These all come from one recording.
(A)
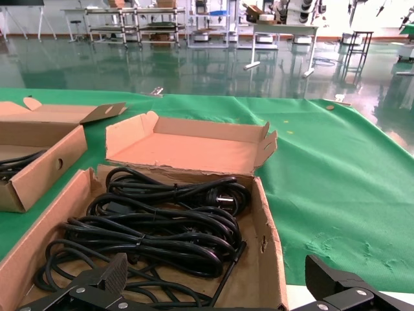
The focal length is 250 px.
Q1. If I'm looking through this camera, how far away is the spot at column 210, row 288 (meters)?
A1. 0.25

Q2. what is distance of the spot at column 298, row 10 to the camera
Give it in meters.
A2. 2.54

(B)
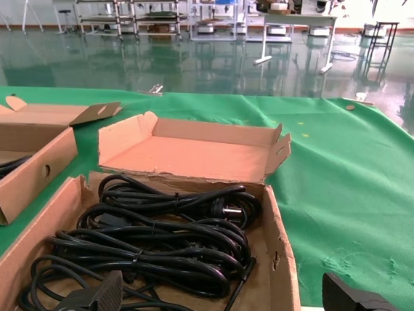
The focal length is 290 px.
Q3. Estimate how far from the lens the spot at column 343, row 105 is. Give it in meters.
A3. 0.64

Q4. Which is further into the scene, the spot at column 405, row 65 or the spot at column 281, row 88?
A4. spot at column 405, row 65

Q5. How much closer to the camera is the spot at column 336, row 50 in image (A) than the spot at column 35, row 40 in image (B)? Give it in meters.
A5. 0.78

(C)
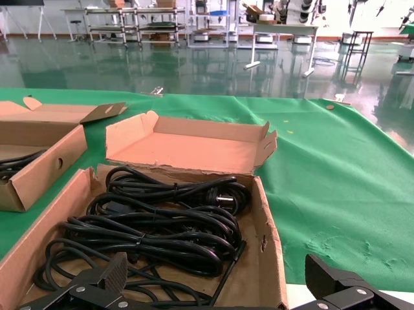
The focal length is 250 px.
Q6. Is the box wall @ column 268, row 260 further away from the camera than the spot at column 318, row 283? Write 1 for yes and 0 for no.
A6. 1

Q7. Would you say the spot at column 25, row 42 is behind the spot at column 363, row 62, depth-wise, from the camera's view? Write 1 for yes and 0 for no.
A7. 1

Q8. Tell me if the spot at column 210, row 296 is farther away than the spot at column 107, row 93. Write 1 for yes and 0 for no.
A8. 0

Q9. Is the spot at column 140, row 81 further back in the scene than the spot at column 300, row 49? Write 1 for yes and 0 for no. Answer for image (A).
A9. 0

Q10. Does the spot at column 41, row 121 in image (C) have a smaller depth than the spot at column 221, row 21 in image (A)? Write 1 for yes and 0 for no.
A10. 1

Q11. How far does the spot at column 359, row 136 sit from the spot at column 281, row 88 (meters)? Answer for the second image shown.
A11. 2.26

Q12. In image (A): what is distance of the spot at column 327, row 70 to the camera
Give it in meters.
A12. 3.19

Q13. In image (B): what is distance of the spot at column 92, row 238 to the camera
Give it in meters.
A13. 0.29

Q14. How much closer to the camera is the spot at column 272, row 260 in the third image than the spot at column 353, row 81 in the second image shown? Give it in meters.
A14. 2.57

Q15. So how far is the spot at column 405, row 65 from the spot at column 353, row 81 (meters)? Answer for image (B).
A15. 0.97

